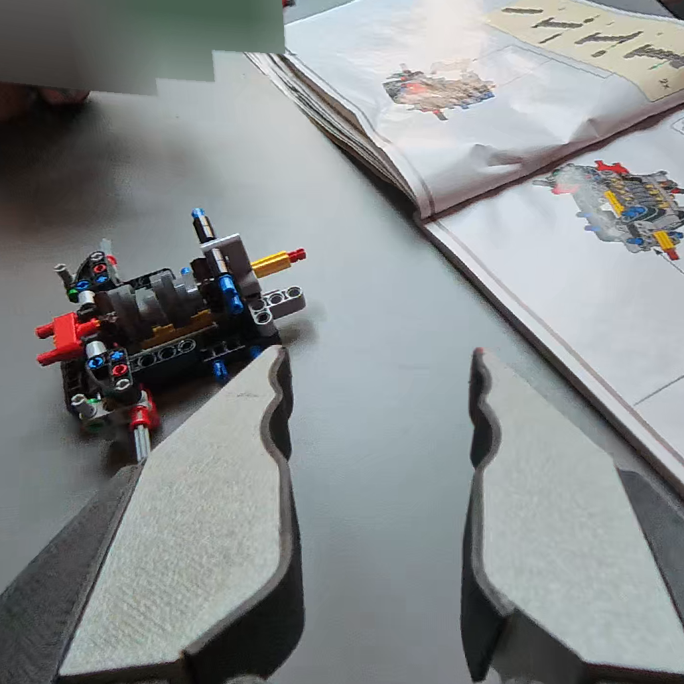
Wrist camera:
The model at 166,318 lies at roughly 22.5 centimeters from the camera.
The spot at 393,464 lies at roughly 18.6 centimeters from the camera.
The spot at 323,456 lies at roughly 19.4 centimeters from the camera.
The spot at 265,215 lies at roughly 29.4 centimeters from the camera.
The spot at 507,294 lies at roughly 22.2 centimeters from the camera.
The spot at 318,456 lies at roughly 19.5 centimeters from the camera.
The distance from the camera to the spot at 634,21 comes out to 32.7 centimeters.
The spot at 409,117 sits 30.3 centimeters from the camera.
